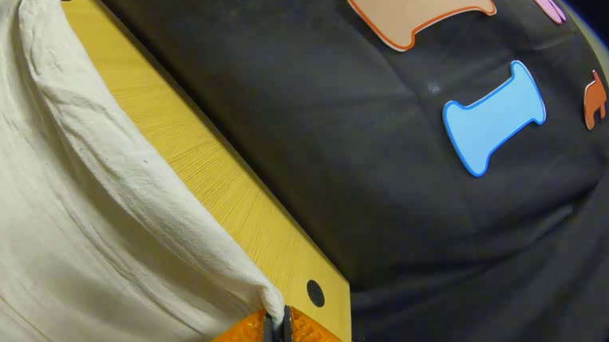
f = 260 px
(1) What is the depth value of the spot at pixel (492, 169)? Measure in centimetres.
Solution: 41.3 cm
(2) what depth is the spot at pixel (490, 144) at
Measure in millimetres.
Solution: 390 mm
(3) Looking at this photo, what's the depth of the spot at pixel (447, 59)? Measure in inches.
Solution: 13.6 in
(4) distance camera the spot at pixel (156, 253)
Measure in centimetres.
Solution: 13.7 cm
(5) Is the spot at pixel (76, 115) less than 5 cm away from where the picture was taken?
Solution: no
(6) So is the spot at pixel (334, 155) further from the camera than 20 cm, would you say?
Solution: yes
